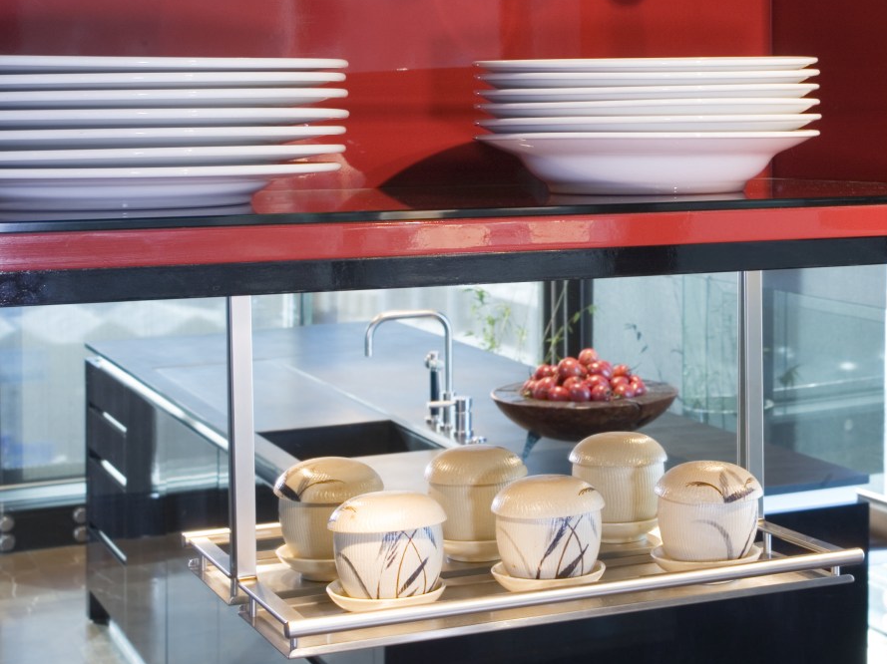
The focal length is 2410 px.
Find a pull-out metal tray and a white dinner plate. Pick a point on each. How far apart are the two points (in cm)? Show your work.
Pull-out metal tray: at (485, 597), depth ≈ 199.1 cm
White dinner plate: at (663, 125), depth ≈ 182.5 cm
Difference in the image plane ≈ 41.2 cm
Depth difference = 199.1 - 182.5 = 16.6 cm
Total distance = √(difference in the image plane² + depth difference²) = √(41.2² + 16.6²) = 44.4 cm
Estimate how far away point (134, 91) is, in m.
1.634
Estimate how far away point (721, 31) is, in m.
2.282
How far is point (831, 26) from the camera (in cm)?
224.7
